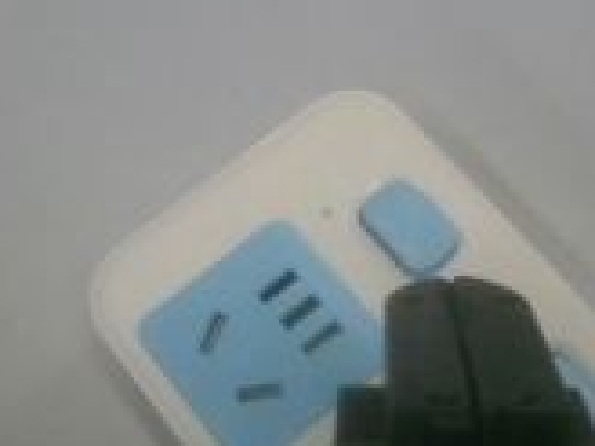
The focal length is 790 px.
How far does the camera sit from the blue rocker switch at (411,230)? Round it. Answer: 14 centimeters
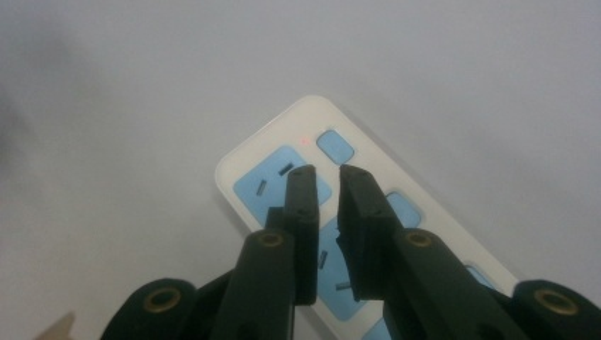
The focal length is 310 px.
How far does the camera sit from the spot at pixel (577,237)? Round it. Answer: 16 centimeters
